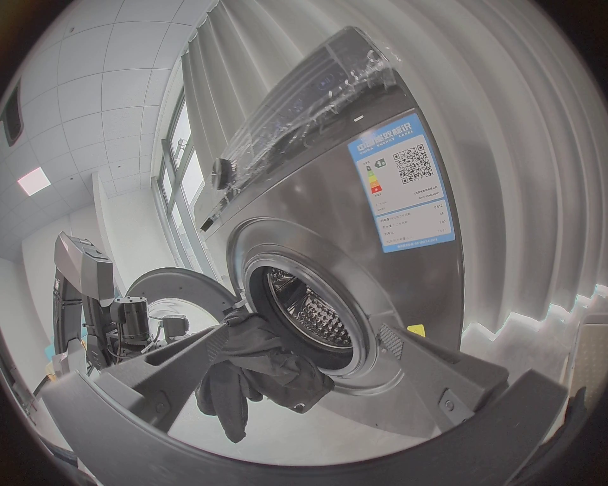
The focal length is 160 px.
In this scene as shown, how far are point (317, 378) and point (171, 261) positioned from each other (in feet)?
13.336

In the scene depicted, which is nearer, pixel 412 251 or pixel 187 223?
pixel 412 251

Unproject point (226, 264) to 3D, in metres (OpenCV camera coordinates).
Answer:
(-0.215, 0.061, 0.427)

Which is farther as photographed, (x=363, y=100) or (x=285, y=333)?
(x=285, y=333)

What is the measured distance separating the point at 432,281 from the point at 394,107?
15.9 cm

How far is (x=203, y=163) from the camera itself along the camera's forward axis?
1.029 metres

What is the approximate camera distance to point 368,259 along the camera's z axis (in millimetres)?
167

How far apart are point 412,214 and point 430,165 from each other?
1.72 inches

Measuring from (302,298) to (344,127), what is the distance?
1.943 feet

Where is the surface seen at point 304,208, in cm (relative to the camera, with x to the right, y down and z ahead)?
(0.0, -4.1, 19.5)

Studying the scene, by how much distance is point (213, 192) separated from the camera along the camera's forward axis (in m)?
0.321

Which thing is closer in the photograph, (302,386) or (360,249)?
(360,249)

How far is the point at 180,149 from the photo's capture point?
1658mm

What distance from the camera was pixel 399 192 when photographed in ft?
0.412

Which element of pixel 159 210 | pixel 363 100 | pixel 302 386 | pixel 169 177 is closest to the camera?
pixel 363 100

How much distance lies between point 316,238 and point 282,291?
39.2 centimetres

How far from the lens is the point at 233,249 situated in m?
0.372

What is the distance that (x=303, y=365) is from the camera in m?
0.212

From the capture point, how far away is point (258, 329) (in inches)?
8.93

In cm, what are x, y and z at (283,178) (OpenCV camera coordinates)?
(-2.6, -7.9, 19.5)

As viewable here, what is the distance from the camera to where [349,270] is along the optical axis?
0.191 m

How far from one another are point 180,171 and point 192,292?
2465 millimetres

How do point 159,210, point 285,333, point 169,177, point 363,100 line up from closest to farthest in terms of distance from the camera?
point 363,100 → point 285,333 → point 169,177 → point 159,210
